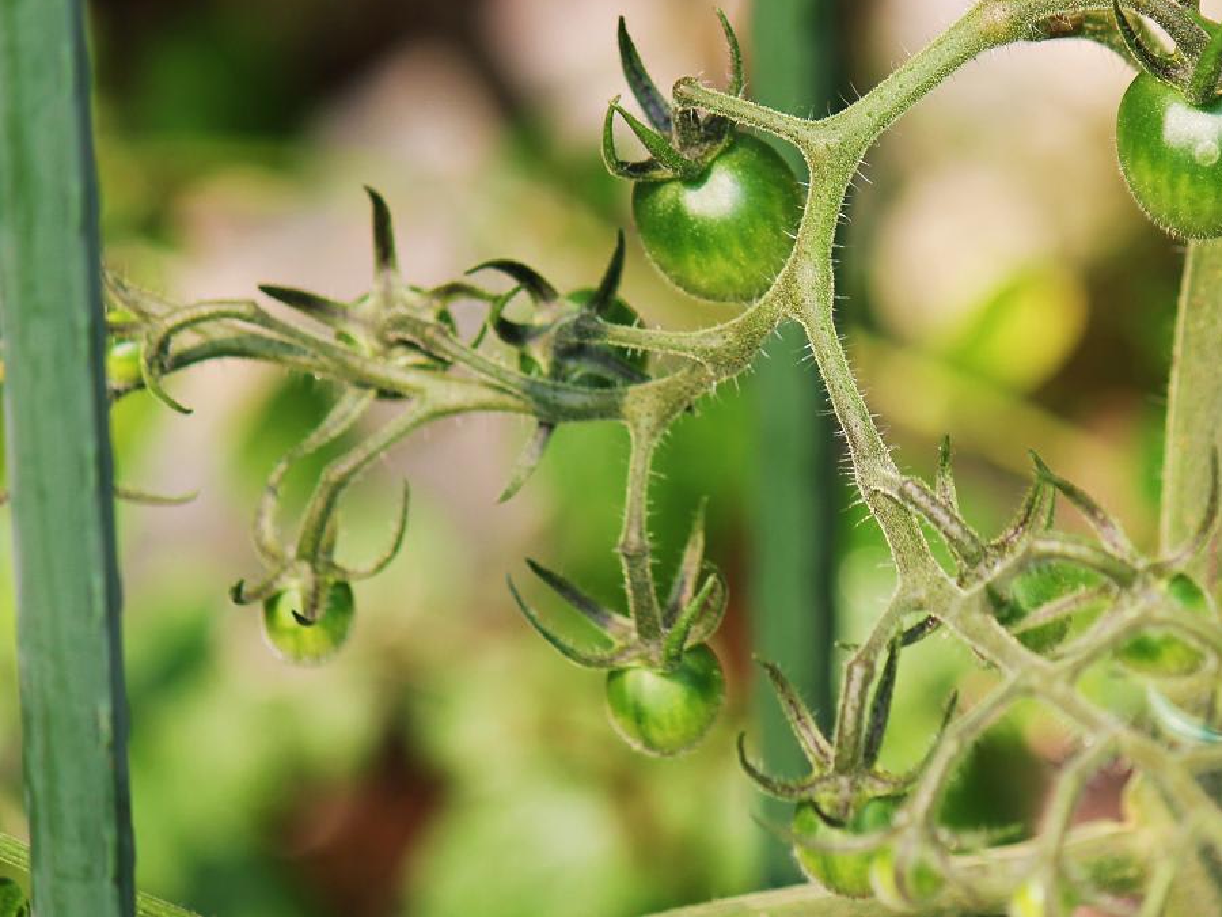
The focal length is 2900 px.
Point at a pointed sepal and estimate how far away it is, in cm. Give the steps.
Pixel: (642, 83)
Edge pixels: (619, 18), (668, 133)
Size in pixels = sqrt((668 - 619)^2 + (133 - 18)^2) = 125 px
Physical size: about 1.3 cm
Depth = focal length * physical size / size in pixels = 2900 * 1.3 / 125 = 30.2 cm
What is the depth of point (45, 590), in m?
0.270
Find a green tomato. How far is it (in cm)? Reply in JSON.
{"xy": [1211, 152], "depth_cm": 28.3}
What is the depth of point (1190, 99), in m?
0.283
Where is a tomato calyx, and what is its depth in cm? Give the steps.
Pixel: (622, 632)
Edge pixels: (537, 631), (728, 598)
Size in pixels = sqrt((728 - 537)^2 + (631 - 598)^2) = 194 px
Physical size: about 2.1 cm
Depth = focal length * physical size / size in pixels = 2900 * 2.1 / 194 = 31.4 cm
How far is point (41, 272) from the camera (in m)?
0.263
